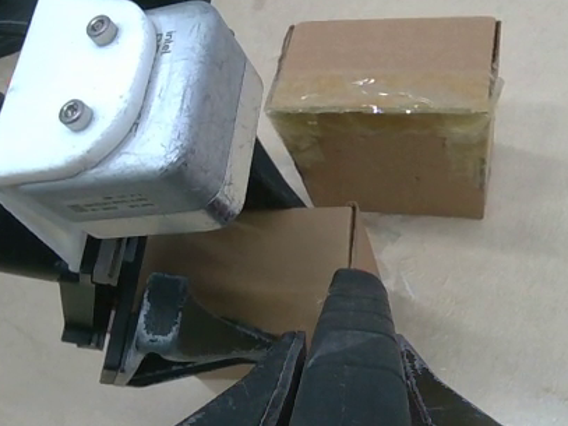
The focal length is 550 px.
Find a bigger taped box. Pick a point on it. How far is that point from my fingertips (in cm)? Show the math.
Where the fingertips would meet: at (344, 347), depth ~ 14.9 cm
Bigger taped box: at (388, 133), depth ~ 27.9 cm
Ahead = object depth - fingertip depth = 27.9 - 14.9 = 13.0 cm
Right of the fingertips ~ 2.1 cm
Down from the fingertips ~ -9.3 cm
Total distance = sqrt(ahead**2 + right**2 + down**2) = sqrt(13.0**2 + 2.1**2 + (-9.3)**2) = 16.1 cm
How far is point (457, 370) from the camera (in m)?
0.306
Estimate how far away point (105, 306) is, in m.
0.194
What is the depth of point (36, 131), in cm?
10.2
